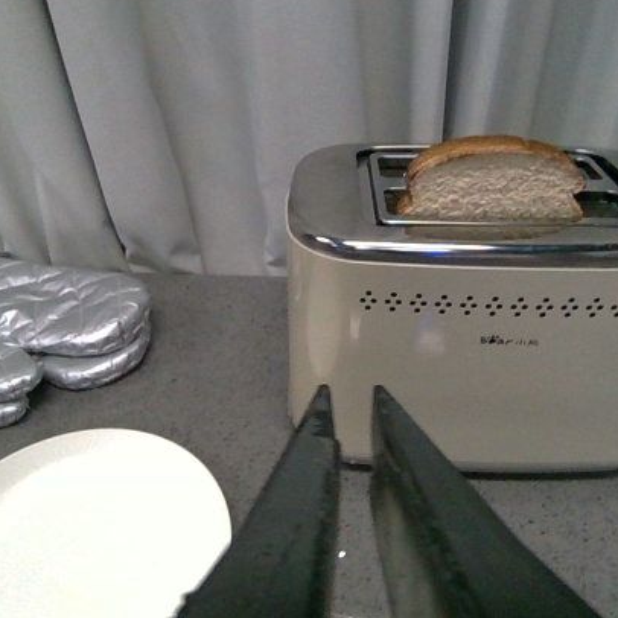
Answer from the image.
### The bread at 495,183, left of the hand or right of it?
Looks like right.

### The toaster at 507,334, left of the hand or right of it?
Looks like right.

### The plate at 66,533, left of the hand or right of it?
Looks like left.

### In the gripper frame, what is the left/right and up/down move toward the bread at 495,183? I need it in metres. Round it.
Aligning the claw with the bread at 495,183 in the end effector's frame takes 0.11 metres to the right and 0.06 metres down.

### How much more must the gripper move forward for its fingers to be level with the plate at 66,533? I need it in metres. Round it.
Still 0.17 metres.

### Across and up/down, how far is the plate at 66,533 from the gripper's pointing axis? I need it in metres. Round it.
Aligning the claw with the plate at 66,533 in the gripper's frame takes 0.15 metres to the left and 0.27 metres down.

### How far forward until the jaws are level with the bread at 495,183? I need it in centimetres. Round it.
23 centimetres in the pointing direction.

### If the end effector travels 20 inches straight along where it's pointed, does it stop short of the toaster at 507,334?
no

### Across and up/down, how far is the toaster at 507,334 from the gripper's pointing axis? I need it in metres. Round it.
Move 0.12 metres to the right and 0.13 metres down.

